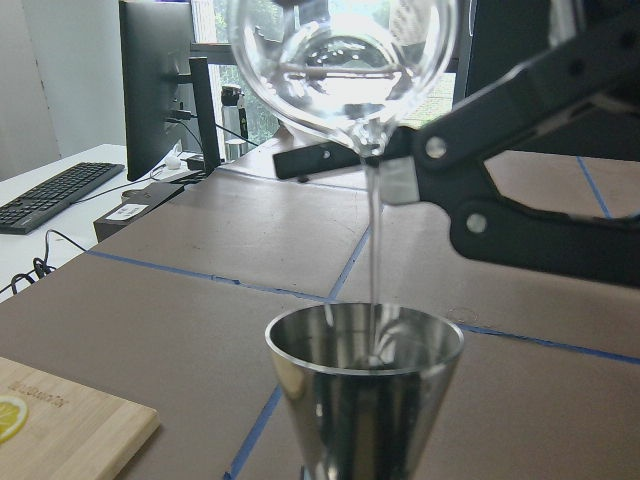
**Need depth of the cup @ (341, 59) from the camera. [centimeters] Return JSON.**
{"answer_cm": 16.1}

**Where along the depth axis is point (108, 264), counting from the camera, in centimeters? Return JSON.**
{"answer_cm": 68.7}

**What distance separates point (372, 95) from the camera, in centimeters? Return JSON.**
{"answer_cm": 16.0}

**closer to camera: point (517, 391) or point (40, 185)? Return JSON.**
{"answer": "point (517, 391)"}

